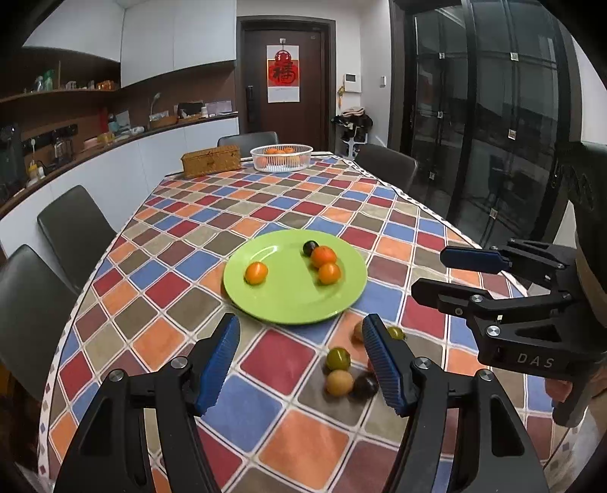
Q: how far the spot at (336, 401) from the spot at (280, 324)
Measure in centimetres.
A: about 12.2 centimetres
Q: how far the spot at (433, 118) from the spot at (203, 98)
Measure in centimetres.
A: about 194.5 centimetres
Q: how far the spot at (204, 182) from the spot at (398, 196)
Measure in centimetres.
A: about 69.2 centimetres
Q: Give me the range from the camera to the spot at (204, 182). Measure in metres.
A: about 0.807 metres
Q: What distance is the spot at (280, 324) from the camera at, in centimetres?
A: about 29.1 centimetres
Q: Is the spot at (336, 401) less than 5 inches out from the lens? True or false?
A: false
